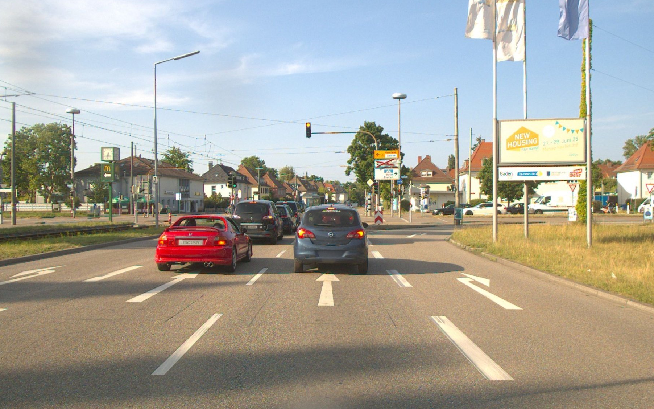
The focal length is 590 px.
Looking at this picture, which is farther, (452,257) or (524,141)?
(524,141)

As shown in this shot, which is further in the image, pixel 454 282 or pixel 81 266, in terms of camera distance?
pixel 81 266

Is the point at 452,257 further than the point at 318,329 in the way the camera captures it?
Yes

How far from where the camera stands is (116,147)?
144 feet

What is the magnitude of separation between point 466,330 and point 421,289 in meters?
3.40

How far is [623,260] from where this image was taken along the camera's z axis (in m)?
16.2

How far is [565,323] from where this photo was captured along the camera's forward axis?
780 centimetres

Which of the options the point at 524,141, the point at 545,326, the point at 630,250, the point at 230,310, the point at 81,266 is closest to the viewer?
the point at 545,326

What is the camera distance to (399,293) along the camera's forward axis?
33.8 ft

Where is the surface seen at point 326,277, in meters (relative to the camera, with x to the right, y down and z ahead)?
(-0.02, 1.46, 12.31)

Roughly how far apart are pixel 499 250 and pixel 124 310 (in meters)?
12.6

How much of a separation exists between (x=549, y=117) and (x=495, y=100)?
1.97m

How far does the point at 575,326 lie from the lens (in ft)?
25.0

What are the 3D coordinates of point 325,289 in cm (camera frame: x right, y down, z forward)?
(-3, 147, 1055)

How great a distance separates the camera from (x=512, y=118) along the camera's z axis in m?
21.1

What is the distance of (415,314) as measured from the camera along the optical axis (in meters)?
8.28

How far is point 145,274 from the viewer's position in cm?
1247

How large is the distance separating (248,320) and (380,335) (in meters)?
1.88

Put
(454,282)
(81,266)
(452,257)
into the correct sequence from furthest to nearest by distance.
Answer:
(452,257) > (81,266) > (454,282)

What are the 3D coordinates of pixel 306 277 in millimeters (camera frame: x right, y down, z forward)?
(-439, 1476, 12382)

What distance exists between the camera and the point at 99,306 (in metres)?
8.48

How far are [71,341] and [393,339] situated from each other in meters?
3.58

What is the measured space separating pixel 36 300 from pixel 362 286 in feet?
18.2
